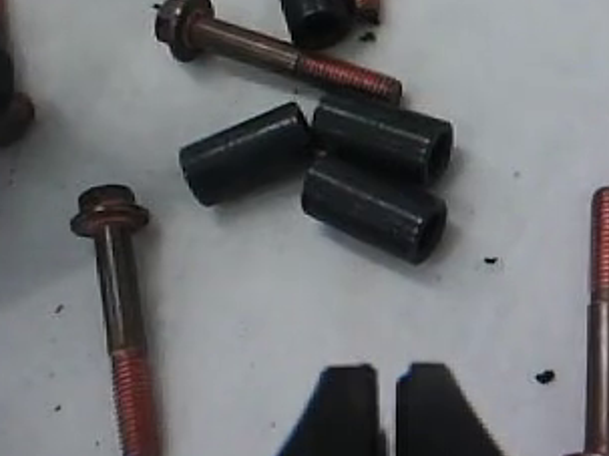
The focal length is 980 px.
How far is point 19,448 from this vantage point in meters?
0.27

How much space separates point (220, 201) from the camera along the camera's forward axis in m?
0.27

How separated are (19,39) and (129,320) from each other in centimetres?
11.0

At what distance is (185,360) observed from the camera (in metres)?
0.26

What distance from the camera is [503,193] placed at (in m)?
0.25

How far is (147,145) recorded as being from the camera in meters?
0.29

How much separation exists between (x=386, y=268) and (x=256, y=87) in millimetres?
69

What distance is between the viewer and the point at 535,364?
0.24 meters

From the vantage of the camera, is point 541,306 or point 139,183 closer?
point 541,306

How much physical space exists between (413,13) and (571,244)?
0.08 metres

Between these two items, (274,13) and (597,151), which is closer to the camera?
(597,151)

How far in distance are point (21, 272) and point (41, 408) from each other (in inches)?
1.61

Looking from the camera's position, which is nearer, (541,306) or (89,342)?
(541,306)

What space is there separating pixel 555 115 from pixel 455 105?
0.03 metres

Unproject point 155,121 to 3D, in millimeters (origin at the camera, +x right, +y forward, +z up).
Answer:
(-44, 292, 32)

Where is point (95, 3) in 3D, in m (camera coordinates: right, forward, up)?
(-0.066, 0.314, 0.072)

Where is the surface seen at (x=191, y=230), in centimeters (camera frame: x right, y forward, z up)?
(-3.1, 27.7, 0.0)

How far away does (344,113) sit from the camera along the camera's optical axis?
0.849 ft

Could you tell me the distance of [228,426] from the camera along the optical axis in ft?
0.84

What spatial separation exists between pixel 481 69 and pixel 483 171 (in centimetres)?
3.1

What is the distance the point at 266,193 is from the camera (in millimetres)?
273
